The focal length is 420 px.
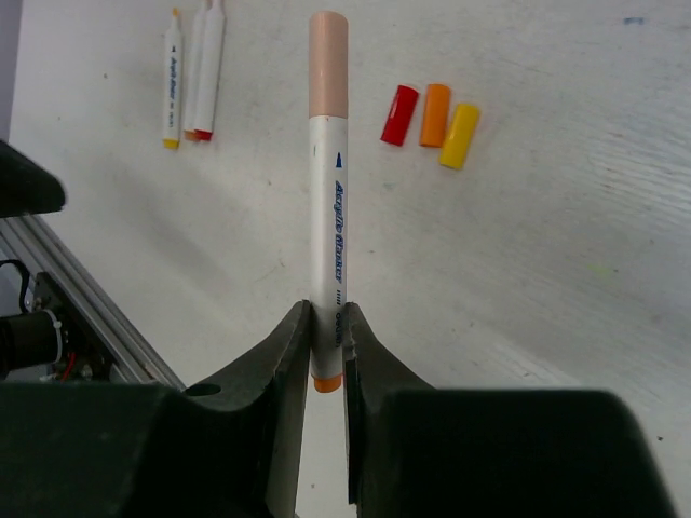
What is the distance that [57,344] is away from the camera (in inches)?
18.87

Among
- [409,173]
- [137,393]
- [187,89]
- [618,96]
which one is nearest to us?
[137,393]

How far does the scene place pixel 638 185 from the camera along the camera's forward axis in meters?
0.173

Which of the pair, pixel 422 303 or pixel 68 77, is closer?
pixel 422 303

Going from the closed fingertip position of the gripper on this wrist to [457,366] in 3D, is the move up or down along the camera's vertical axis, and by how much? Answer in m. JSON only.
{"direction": "down", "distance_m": 0.037}

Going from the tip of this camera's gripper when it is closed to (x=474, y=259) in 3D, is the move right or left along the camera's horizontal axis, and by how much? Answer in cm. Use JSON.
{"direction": "right", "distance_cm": 7.2}

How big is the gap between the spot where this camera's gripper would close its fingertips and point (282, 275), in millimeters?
152

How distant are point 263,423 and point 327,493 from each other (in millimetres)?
258

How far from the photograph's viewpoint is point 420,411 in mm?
33

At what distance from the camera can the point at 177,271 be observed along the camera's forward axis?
0.372 metres

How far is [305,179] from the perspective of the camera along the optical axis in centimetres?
27.9

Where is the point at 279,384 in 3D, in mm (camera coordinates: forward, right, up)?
(79, -12, -22)

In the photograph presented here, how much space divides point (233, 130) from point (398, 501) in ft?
1.058

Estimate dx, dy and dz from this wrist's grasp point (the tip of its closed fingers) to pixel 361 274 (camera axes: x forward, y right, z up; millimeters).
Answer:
(108, 16, 11)

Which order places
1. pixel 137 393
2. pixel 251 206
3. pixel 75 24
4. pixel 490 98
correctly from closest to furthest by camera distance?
1. pixel 137 393
2. pixel 490 98
3. pixel 251 206
4. pixel 75 24

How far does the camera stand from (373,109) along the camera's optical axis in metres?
0.246

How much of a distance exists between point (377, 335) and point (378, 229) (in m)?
0.063

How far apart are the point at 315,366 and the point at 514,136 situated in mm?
144

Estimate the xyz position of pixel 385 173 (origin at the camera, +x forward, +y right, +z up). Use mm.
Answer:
(243, 23, 53)

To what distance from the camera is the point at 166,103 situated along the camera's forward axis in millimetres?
352

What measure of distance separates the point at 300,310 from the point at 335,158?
0.049 meters

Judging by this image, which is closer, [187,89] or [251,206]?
[251,206]

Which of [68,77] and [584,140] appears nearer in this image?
[584,140]

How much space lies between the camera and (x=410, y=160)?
0.765 feet

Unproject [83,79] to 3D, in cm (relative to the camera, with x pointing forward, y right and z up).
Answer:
(45.7, -28.6, 20.3)

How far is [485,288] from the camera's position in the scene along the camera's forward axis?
21.3 cm

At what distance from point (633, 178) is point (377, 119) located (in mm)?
132
